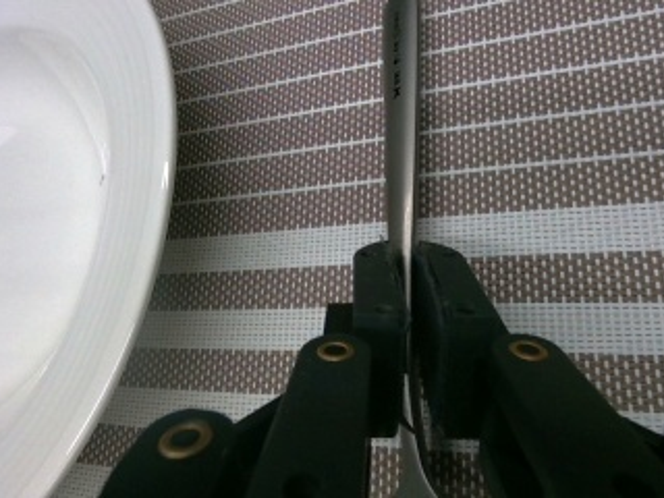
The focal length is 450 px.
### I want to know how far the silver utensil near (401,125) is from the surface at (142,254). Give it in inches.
2.6in

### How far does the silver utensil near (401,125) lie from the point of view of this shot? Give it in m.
0.109m

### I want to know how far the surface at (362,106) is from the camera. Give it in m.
0.133m

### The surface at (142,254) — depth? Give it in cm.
10.4cm

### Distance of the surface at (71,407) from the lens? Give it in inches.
4.0in

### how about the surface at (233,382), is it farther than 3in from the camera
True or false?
True

